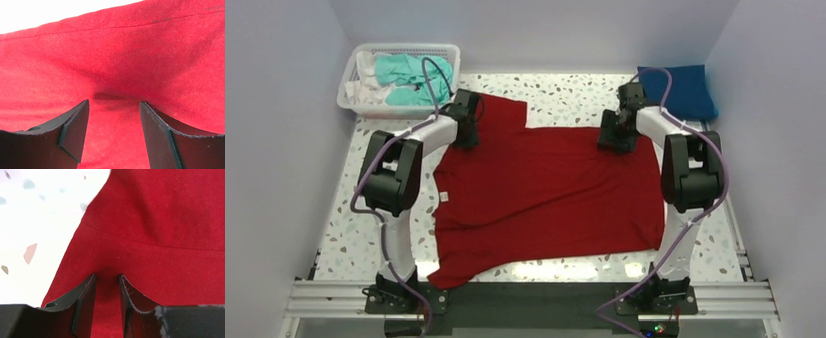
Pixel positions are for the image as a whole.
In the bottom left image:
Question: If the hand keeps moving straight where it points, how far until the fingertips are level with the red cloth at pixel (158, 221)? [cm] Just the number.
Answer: 2.9

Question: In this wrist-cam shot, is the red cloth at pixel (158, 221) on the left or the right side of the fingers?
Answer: right

